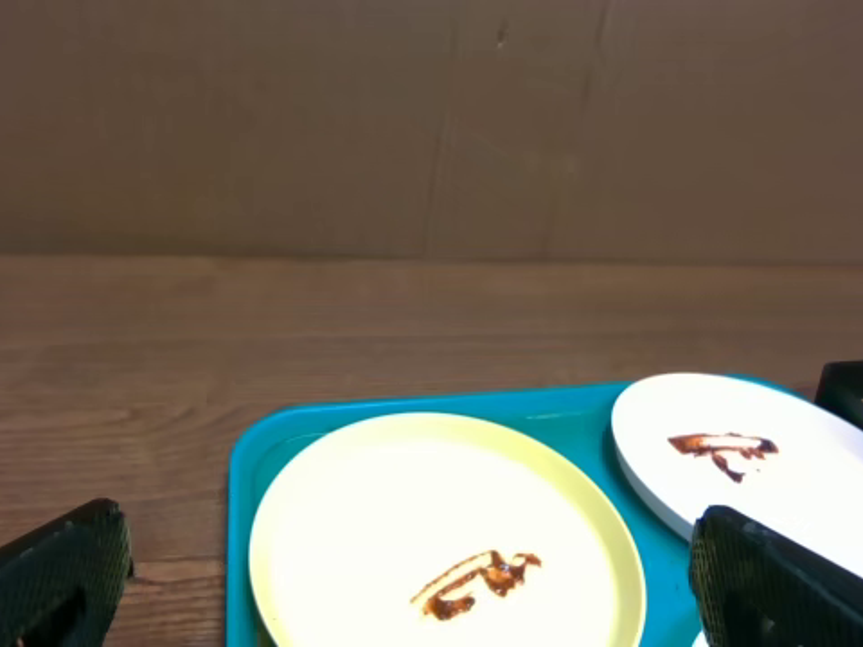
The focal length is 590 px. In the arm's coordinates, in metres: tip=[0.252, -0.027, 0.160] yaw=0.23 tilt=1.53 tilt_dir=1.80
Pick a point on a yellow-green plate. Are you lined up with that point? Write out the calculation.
Yellow-green plate: pixel (371, 486)
Where the gripper would land if lowered vertically: below the picture
Offset right in the picture ≈ -0.005 m
Offset up in the picture ≈ 0.174 m
Picture right, in the arm's axes = (cos(yaw), sin(yaw)) = (cos(0.23), sin(0.23)) = (0.974, 0.228)
Picture up, in the arm's axes = (-sin(yaw), cos(yaw)) = (-0.228, 0.974)
Move = offset right × picture right + offset up × picture up = -0.005 × (0.974, 0.228) + 0.174 × (-0.228, 0.974) = (-0.045, 0.168) m
New position = tip + move = (0.252, -0.027) + (-0.045, 0.168) = (0.207, 0.141) m
Distance to move = √((-0.045)² + 0.168²) = 0.174 m
Lined up (within 0.02 m)? 0.174 ≥ 0.02, so no
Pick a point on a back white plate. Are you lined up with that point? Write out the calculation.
Back white plate: pixel (784, 469)
Where the gripper would land if lowered vertically: below the picture
Offset right in the picture ≈ 0.260 m
Offset up in the picture ≈ 0.215 m
Picture right, in the arm's axes = (cos(yaw), sin(yaw)) = (cos(0.23), sin(0.23)) = (0.974, 0.228)
Picture up, in the arm's axes = (-sin(yaw), cos(yaw)) = (-0.228, 0.974)
Move = offset right × picture right + offset up × picture up = 0.260 × (0.974, 0.228) + 0.215 × (-0.228, 0.974) = (0.204, 0.269) m
New position = tip + move = (0.252, -0.027) + (0.204, 0.269) = (0.456, 0.242) m
Distance to move = √(0.204² + 0.269²) = 0.338 m
Lined up (within 0.02 m)? 0.338 ≥ 0.02, so no
